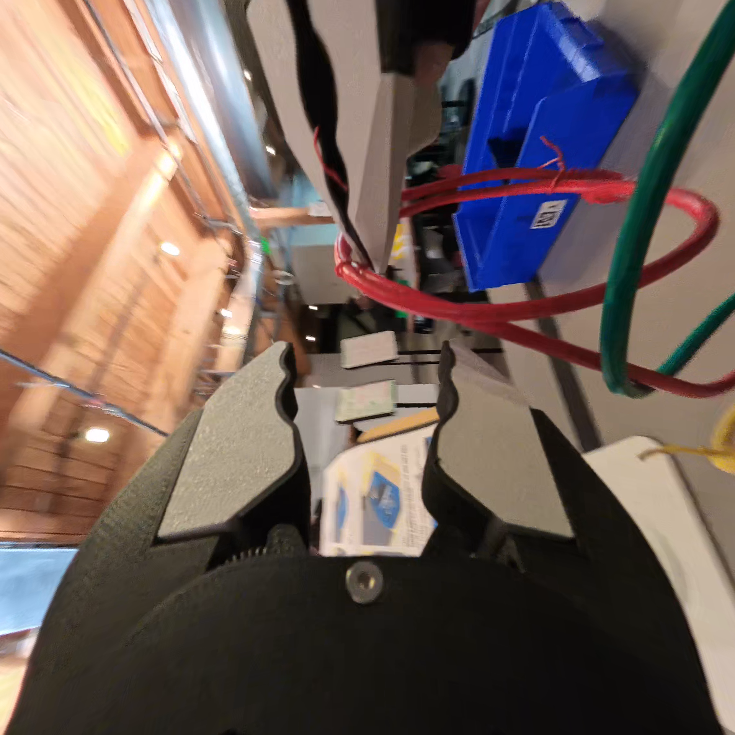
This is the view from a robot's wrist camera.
Operator: Depth reading at the spot at pixel [211, 54]? Use a full sentence.
Robot: Seen from the camera, the spot at pixel [211, 54] lies at a depth of 3132 mm.
Operator: At what distance from the camera does the spot at pixel [349, 171] appear? Use a full sentence.
Robot: In camera coordinates, the spot at pixel [349, 171] has a depth of 113 mm.
Operator: Find which of the spot at pixel [400, 410] and the spot at pixel [587, 313] lies farther from the camera. Use a full sentence.
Robot: Of the spot at pixel [400, 410] and the spot at pixel [587, 313], the camera is farther from the spot at pixel [400, 410].
Operator: Any idea how far the spot at pixel [400, 410] is from the spot at pixel [384, 422]? Use a full sentence.
Robot: The 3D distance between the spot at pixel [400, 410] and the spot at pixel [384, 422] comes to 564 mm.
Operator: What's the range from the camera to the spot at pixel [665, 458]? Use a full sentence.
Robot: The distance from the camera to the spot at pixel [665, 458] is 290 mm.
Operator: Which one is closer up, the spot at pixel [384, 422] or the spot at pixel [351, 151]? Use a full sentence.
Robot: Between the spot at pixel [384, 422] and the spot at pixel [351, 151], the one closer to the camera is the spot at pixel [351, 151].
